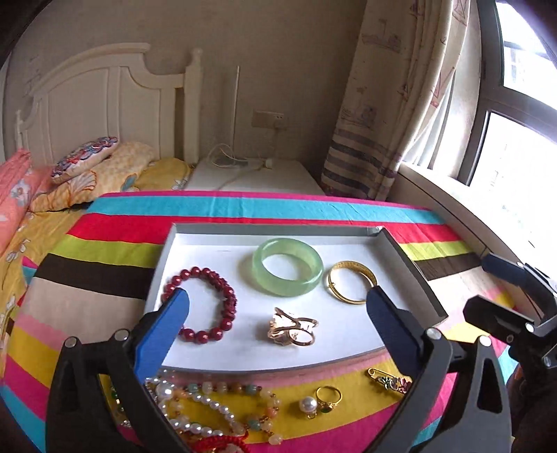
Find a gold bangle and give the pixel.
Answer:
(350, 282)

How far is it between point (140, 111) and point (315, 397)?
117.5 centimetres

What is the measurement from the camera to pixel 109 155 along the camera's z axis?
667 millimetres

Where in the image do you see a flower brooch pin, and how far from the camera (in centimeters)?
(388, 380), 13.7 centimeters

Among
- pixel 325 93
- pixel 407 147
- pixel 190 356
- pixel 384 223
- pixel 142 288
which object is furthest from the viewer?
pixel 325 93

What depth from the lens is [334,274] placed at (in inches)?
9.53

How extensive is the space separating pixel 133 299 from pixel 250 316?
12.2 centimetres

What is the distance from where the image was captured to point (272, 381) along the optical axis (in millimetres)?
138

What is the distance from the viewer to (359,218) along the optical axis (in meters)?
0.37

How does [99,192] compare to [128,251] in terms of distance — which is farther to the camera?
[99,192]

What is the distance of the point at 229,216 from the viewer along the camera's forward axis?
1.048ft

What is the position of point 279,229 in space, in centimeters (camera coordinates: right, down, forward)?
(0.2, 0.0, 26.6)

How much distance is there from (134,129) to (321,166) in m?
1.02

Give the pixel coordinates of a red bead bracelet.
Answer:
(205,303)

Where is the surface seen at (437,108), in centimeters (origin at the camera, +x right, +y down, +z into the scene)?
(50.5, -38.2, 45.6)

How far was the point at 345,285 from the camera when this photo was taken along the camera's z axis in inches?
9.05

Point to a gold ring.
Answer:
[329,397]

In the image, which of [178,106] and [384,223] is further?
[178,106]

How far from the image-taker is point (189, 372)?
0.11 metres

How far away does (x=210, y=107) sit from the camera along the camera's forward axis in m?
0.87

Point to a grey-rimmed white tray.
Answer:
(411, 265)

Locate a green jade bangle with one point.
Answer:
[287,267]

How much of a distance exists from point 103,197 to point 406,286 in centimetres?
53.5
